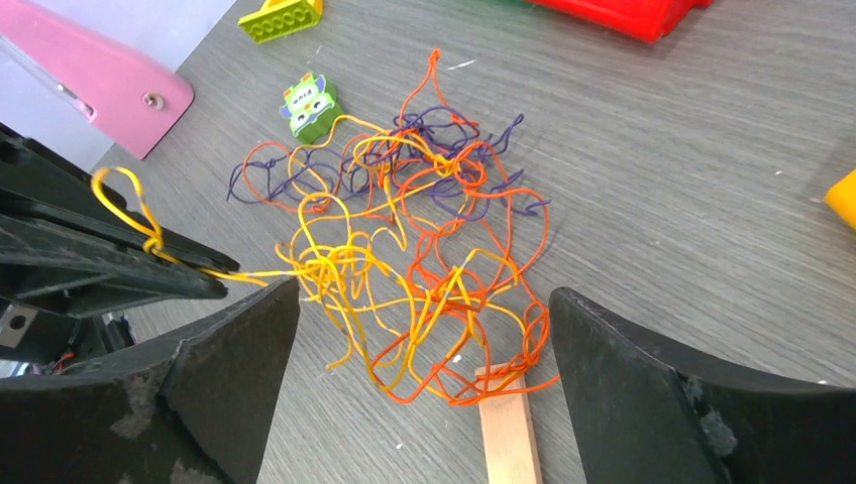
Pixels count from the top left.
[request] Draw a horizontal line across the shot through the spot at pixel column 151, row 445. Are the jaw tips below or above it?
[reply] above
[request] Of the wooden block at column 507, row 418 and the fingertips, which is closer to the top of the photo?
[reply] the fingertips
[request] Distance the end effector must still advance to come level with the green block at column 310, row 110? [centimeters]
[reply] 26.4 centimetres
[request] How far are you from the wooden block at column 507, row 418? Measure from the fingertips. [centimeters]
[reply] 11.6 centimetres
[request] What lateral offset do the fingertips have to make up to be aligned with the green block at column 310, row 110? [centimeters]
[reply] left by 10.7 centimetres
